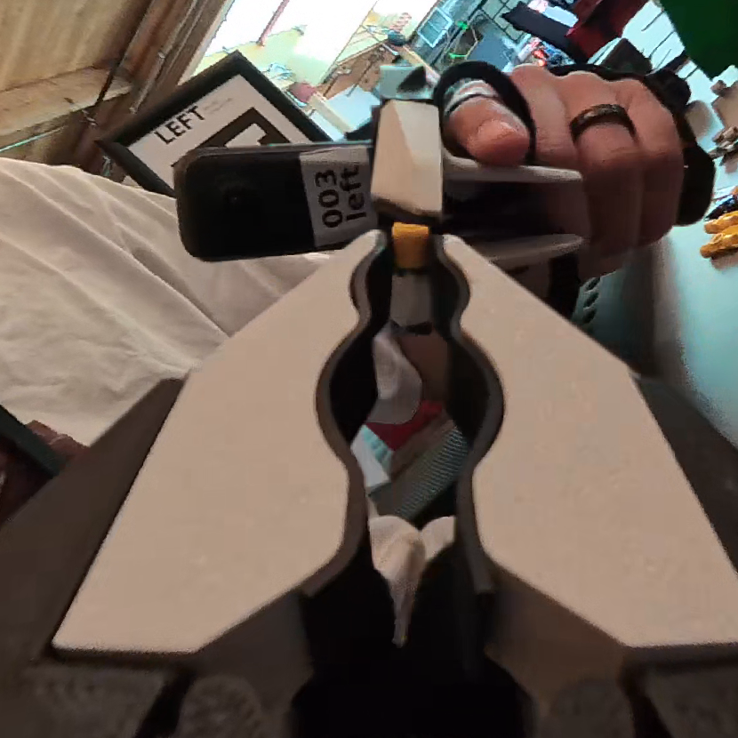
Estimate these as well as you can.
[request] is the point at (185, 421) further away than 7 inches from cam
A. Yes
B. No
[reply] B.
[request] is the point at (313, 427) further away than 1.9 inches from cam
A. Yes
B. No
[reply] A.
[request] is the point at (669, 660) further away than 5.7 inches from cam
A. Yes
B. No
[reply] B.
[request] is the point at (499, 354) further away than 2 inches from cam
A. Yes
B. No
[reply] A.
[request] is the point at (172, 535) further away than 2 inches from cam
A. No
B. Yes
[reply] B.
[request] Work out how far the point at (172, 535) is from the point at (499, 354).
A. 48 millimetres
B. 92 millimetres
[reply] A.
